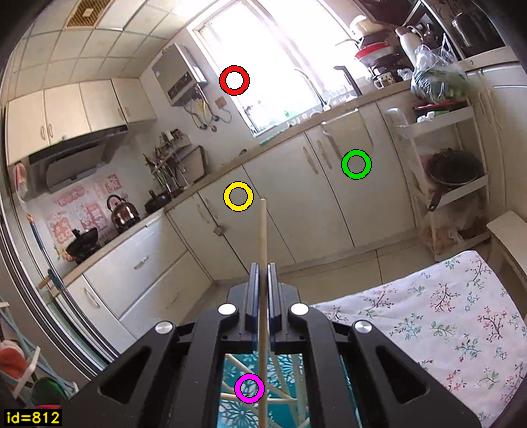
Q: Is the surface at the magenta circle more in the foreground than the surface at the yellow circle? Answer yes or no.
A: Yes
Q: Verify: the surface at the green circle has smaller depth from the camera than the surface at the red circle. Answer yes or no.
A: Yes
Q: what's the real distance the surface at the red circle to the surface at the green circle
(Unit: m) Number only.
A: 1.239
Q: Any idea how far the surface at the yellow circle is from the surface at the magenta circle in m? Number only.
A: 0.981
